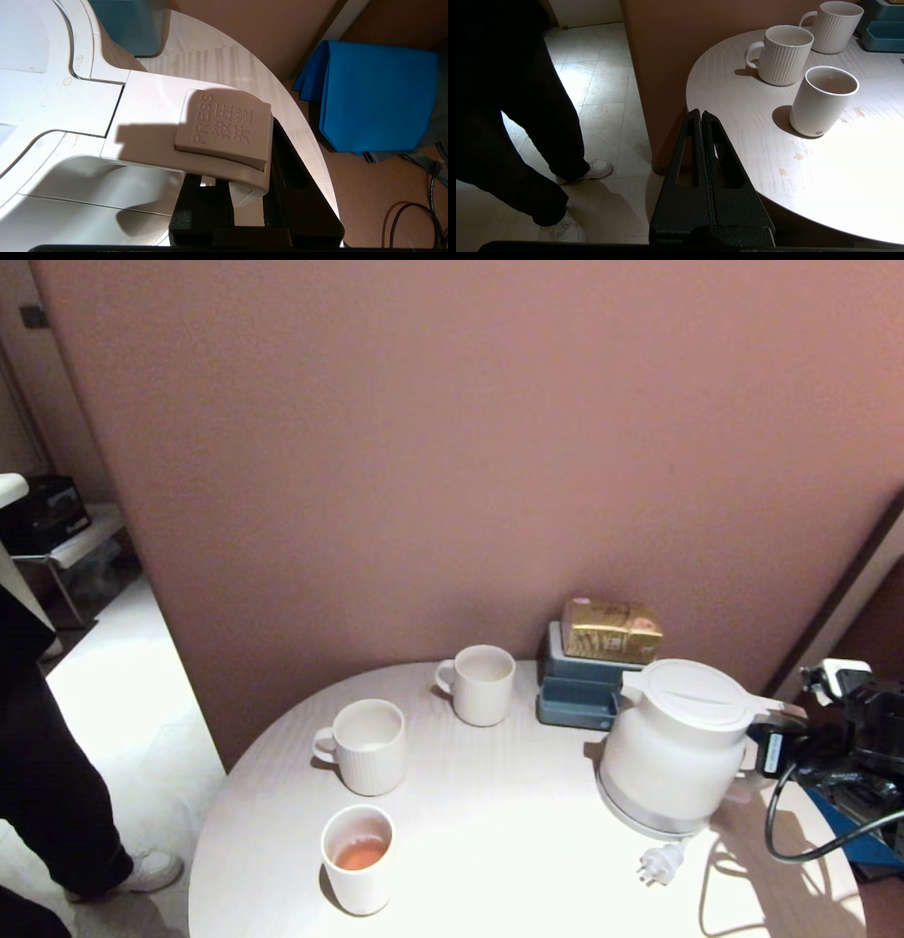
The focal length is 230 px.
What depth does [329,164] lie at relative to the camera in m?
0.55

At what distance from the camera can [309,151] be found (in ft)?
0.78

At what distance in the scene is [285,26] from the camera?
498 millimetres

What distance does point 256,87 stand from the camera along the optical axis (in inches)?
10.82

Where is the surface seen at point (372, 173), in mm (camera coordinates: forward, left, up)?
(541, -358, -111)

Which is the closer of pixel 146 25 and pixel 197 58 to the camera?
pixel 146 25

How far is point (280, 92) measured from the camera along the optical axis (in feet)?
0.89

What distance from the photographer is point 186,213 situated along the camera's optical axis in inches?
2.91

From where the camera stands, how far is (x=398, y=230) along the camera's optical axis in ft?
1.63

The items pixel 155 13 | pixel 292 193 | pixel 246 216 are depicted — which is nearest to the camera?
pixel 292 193

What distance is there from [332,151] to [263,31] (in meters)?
0.34

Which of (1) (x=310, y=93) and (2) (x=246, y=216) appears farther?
(1) (x=310, y=93)

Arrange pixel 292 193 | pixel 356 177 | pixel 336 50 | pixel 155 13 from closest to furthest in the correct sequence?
pixel 292 193 < pixel 155 13 < pixel 336 50 < pixel 356 177

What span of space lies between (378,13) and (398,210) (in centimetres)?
43.7

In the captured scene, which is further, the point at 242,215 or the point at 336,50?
the point at 336,50

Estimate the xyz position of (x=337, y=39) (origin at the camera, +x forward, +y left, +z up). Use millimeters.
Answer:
(550, -277, 217)

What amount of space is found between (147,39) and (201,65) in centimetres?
7.0

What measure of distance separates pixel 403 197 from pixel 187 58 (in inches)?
22.75

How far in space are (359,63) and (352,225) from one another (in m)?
0.36

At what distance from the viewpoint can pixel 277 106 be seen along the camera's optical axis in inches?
10.44

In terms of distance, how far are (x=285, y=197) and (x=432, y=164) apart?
675mm

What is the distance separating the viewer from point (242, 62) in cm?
28.8

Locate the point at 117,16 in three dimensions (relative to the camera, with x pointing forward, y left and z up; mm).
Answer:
(228, 110, 113)
